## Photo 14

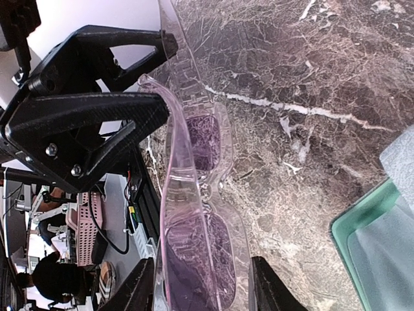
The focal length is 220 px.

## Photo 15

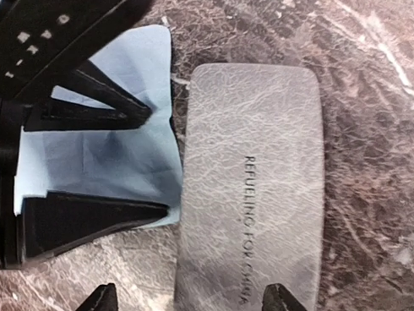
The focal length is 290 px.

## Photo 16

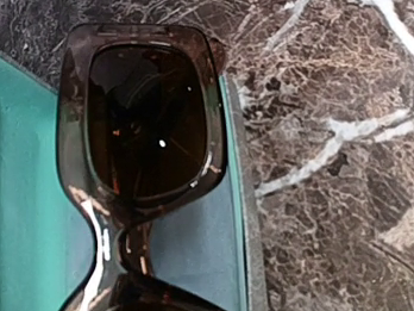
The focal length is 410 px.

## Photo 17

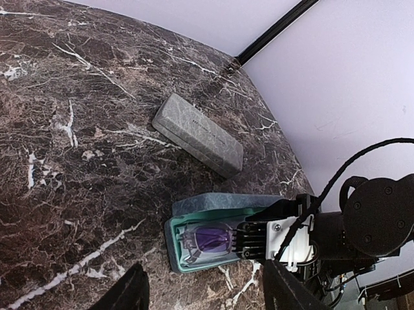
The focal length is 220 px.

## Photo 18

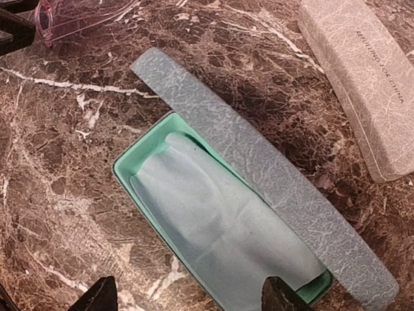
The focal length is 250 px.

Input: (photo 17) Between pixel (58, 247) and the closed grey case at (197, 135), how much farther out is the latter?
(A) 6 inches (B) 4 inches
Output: A
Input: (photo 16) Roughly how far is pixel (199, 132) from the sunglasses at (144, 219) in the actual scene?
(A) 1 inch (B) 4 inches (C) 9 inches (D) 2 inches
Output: A
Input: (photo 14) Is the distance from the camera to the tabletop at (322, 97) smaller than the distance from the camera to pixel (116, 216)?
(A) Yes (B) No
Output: A
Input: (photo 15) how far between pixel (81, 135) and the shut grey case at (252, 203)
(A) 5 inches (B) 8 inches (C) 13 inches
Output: A
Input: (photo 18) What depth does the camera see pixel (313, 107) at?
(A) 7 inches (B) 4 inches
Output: A
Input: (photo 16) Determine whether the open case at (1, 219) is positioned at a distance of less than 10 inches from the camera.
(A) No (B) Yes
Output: B
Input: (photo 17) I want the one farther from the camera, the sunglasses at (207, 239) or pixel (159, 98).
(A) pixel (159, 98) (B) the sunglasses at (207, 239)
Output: A
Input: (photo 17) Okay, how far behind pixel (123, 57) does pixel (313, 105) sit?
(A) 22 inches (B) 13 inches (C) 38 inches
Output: B
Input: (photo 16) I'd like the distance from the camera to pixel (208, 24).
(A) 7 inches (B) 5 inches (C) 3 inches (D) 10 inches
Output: A
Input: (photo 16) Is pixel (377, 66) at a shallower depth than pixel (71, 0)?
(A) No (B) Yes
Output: B
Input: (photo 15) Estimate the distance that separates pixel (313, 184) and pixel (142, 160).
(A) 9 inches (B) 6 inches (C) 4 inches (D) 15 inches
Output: C
